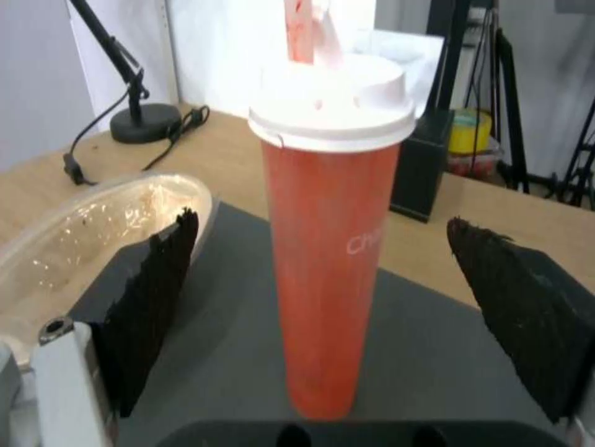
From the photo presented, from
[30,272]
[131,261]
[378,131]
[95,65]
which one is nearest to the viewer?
[131,261]

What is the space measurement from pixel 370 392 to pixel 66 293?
0.913 feet

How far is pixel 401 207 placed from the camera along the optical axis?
43.7cm

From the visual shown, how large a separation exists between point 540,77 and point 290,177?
257.2cm

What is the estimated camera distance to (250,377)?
257 millimetres

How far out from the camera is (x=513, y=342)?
9.2 centimetres

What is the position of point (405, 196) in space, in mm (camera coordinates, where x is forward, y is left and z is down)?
(430, -153, -27)

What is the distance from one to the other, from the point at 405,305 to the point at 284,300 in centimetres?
17.3

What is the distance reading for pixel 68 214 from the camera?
11.58 inches

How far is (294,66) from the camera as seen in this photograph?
5.34 inches

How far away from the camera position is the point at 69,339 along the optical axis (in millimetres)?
64

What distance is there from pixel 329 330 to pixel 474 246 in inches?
3.86

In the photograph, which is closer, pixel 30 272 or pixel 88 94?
pixel 30 272

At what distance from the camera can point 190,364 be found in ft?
0.872

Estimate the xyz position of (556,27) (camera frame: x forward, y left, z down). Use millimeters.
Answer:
(1882, -1628, -917)

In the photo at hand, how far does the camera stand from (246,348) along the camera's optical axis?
0.277 metres

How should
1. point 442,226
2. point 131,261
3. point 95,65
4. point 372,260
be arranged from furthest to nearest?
point 95,65, point 442,226, point 372,260, point 131,261

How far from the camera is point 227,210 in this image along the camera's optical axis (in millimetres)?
442

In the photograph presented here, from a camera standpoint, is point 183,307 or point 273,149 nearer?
point 273,149

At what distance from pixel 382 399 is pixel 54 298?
28.9cm

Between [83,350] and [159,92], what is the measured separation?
88.2cm

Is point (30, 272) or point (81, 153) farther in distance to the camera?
point (81, 153)

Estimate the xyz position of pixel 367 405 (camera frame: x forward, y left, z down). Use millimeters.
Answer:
(240, -55, 110)
